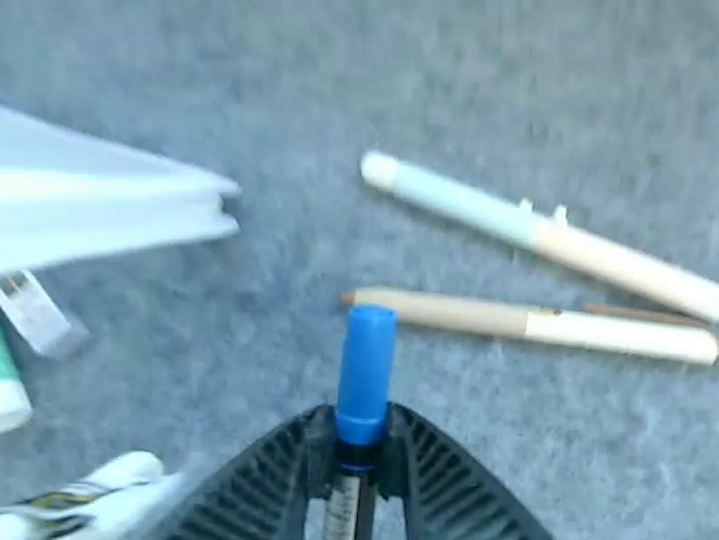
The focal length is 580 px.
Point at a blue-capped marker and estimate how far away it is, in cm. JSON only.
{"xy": [366, 355], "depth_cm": 12.0}
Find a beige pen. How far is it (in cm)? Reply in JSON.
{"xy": [547, 329], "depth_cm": 20.7}
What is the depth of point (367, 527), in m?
0.123
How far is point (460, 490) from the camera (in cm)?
10.0
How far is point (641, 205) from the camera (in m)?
0.224
